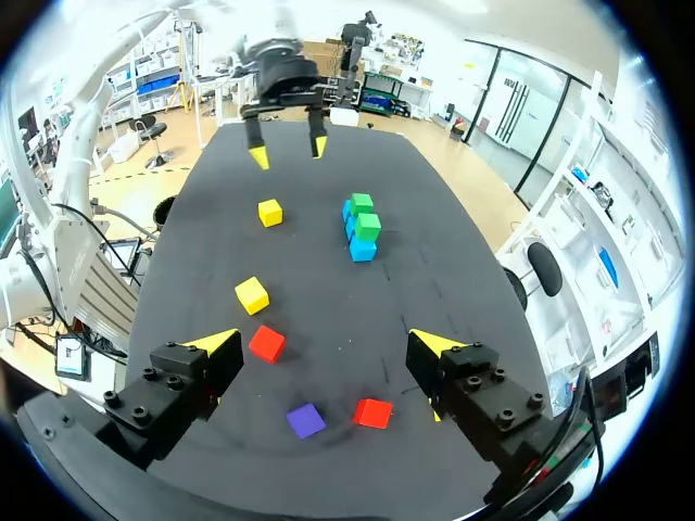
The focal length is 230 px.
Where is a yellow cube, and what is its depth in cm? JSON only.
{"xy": [252, 293], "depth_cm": 25.8}
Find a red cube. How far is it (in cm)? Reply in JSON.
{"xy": [266, 344], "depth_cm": 22.3}
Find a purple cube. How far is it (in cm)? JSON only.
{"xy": [305, 418], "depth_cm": 17.9}
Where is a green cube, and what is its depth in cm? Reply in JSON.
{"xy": [367, 228], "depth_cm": 32.3}
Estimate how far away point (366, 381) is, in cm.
24.0
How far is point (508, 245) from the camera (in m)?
1.305
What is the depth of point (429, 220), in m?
0.455
